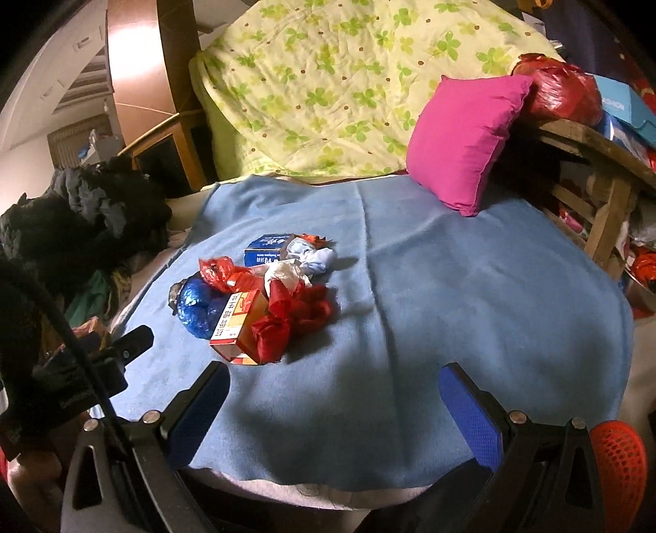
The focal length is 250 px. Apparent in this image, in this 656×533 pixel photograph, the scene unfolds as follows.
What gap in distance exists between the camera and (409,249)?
392mm

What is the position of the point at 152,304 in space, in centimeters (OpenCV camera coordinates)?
(-37.3, 3.3, 42.8)

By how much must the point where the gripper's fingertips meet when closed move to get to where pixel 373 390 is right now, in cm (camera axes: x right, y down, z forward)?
(3.8, 6.1, 9.7)

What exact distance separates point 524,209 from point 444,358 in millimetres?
494

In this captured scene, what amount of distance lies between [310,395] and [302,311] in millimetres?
99

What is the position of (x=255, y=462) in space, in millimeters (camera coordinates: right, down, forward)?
(-75, 168, 195)

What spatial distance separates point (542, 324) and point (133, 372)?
23.75 inches

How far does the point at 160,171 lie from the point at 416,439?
1.293 meters

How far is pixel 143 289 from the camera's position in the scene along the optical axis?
1.572 ft

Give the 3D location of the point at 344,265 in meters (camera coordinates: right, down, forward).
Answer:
(0.019, -0.036, 0.388)

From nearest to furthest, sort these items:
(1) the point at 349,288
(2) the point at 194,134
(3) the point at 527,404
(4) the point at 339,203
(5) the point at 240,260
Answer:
(3) the point at 527,404, (1) the point at 349,288, (5) the point at 240,260, (4) the point at 339,203, (2) the point at 194,134

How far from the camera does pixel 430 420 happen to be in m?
0.196

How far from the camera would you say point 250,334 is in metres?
0.265

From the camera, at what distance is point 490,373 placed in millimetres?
213

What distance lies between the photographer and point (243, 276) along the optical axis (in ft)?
1.115

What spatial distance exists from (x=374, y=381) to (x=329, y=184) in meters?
0.738

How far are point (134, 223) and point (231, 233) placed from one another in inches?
12.22

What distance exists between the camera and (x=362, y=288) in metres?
0.338

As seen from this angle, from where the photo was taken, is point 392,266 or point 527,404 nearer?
point 527,404

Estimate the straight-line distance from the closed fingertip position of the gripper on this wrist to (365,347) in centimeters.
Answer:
14.4

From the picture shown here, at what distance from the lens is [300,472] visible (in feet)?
0.627

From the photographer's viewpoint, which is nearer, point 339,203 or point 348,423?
point 348,423

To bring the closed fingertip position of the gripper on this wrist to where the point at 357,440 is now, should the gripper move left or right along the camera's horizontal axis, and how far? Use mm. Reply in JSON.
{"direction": "right", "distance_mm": 21}

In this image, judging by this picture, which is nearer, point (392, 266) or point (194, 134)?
point (392, 266)

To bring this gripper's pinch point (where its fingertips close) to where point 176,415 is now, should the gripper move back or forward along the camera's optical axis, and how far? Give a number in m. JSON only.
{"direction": "back", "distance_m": 0.064}

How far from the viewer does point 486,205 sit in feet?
1.595

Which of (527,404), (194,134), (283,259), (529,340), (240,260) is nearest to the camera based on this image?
(527,404)
